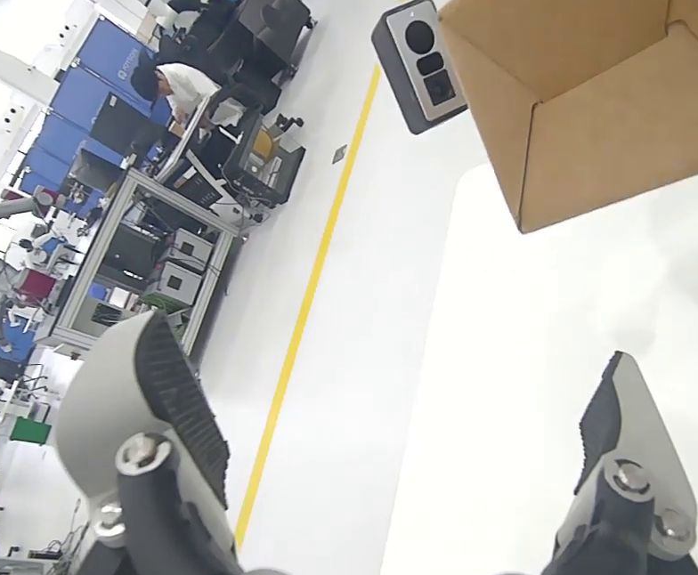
(1) Which has the lower depth value, the point at <89, 77> or the point at <303, 545>?
Solution: The point at <303, 545>
(2) The point at <474, 180> is it farther from camera than the point at <107, 264>? Return a boolean.
Solution: False
(3) Give me the depth of the point at <362, 332>. I need it in m.
Solution: ~1.91 m
(4) distance the point at <89, 77> and the point at <362, 332>
I need it in m.
Solution: ~7.18 m
